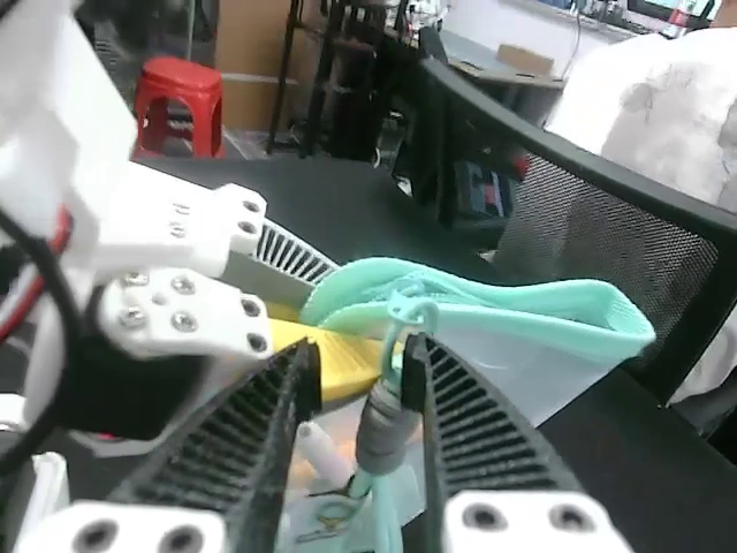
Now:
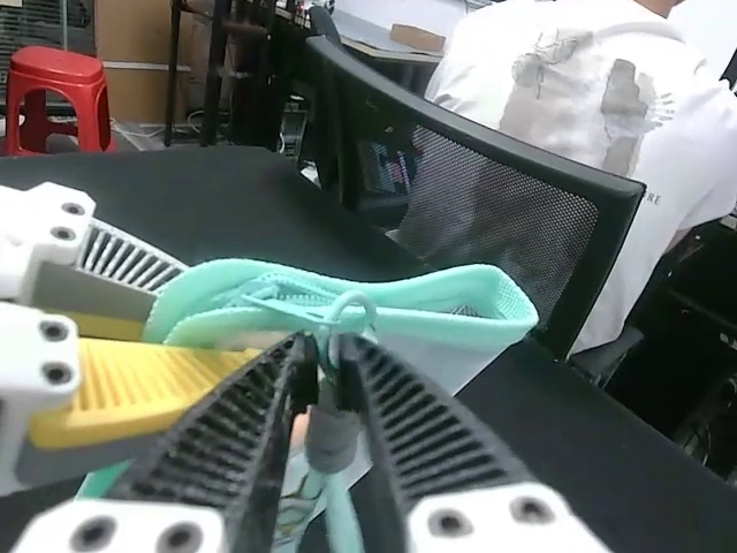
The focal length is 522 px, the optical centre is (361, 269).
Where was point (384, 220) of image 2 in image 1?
[477, 242]
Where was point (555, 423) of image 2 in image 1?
[645, 468]
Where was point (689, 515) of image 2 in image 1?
out of view
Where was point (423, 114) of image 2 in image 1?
[527, 138]
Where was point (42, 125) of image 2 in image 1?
[161, 128]
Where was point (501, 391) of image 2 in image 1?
[588, 427]
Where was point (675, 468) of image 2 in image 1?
out of view
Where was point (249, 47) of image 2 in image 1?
[354, 64]
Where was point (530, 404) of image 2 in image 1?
[619, 445]
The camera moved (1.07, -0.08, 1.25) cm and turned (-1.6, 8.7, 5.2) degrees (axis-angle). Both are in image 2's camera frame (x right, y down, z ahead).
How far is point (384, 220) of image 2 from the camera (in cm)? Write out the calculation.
Same point in image 1: (477, 242)
Lens distortion: small
Without the rotation = (477, 242) rotated by (1.6, -8.7, -5.2) degrees = (393, 221)
Disparity in x = 393 - 384 = 9 px, too small to triangulate
Depth by eye ≈ 74.8 cm
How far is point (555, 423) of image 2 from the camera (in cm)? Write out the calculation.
Same point in image 1: (645, 468)
Lens distortion: small
Without the rotation = (645, 468) rotated by (1.6, -8.7, -5.2) degrees = (562, 418)
Disparity in x = 562 - 555 = 7 px, too small to triangulate
Depth by eye ≈ 43.3 cm
